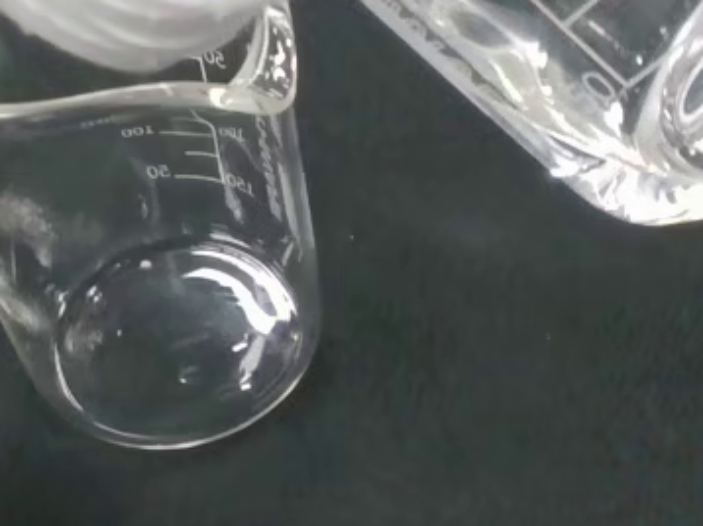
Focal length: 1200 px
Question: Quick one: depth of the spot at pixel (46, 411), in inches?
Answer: 9.8 in.

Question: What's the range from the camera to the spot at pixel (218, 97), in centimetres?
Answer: 17.4 cm.

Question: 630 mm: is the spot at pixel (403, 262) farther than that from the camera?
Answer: No.

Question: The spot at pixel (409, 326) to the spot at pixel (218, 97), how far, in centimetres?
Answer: 9.6 cm.

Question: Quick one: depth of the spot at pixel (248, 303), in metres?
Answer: 0.236 m.

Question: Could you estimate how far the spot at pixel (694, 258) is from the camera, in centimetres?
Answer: 26.4 cm.

